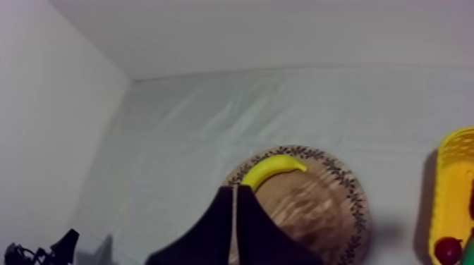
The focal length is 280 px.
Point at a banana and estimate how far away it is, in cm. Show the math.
Pixel: (280, 163)
Opposite edges: (242, 181), (296, 160)
Apparent size = sqrt((296 - 242)^2 + (181 - 160)^2) = 58 px
Physical size: about 10.8 cm
Depth = focal length * physical size / apparent size = 280 * 10.8 / 58 = 52.1 cm
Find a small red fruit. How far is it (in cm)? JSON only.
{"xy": [448, 247], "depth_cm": 29.8}
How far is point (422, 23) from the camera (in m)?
0.420
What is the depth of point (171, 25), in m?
0.640
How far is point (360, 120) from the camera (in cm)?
51.0
